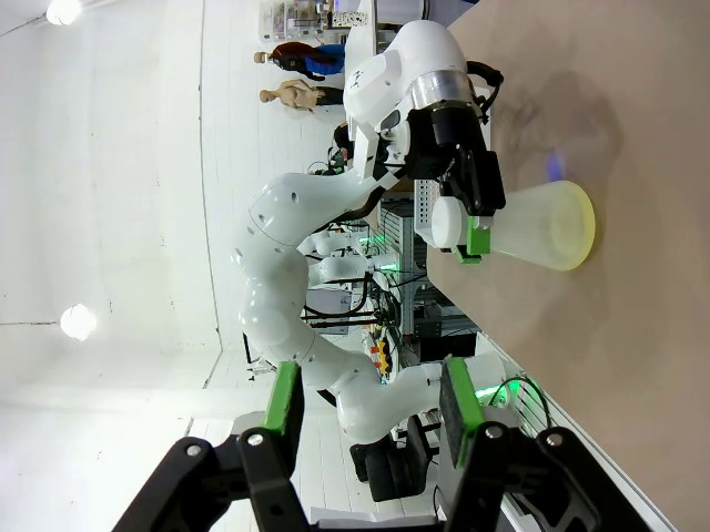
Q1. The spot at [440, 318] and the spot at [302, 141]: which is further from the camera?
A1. The farther one is the spot at [302, 141].

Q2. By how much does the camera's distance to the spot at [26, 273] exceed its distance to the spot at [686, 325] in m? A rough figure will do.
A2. The spot at [26, 273] is farther by 3.3 m.

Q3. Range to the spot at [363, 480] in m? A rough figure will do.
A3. Approximately 2.6 m.

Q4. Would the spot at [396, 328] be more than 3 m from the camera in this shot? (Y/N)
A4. N

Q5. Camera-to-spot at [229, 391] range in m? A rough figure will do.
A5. 3.5 m or so.

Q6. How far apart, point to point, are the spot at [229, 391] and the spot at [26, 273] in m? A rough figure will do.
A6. Estimated: 2.9 m.

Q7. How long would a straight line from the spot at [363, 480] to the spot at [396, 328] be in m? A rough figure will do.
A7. Around 1.3 m, point to point.

